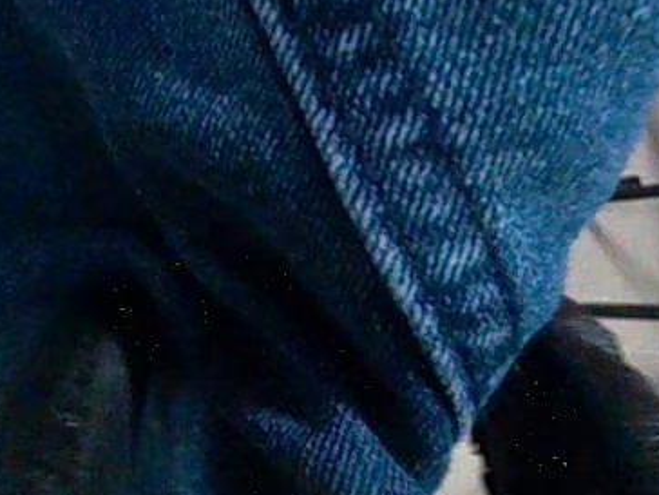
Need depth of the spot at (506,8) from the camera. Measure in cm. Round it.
6
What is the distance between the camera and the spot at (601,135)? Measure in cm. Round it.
7
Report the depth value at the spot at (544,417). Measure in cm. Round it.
7
